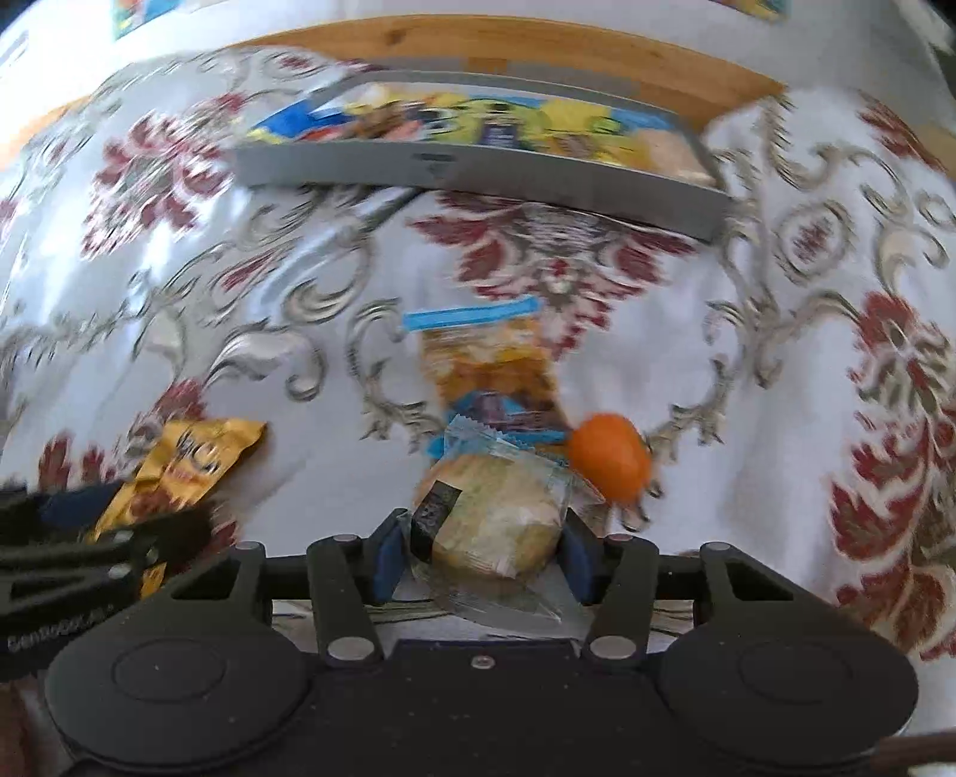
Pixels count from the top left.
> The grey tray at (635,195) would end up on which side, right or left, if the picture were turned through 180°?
left
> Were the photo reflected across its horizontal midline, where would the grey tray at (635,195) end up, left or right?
right
